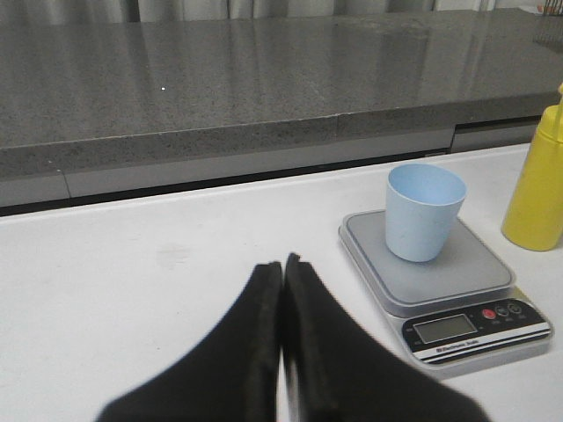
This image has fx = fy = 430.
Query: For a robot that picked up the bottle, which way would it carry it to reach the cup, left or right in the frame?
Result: left
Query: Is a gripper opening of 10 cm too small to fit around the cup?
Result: no
